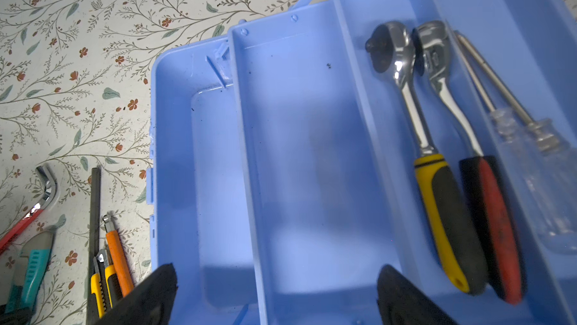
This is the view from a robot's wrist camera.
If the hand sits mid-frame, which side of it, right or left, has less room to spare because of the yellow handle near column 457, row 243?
right
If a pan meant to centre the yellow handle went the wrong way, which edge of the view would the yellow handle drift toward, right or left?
right
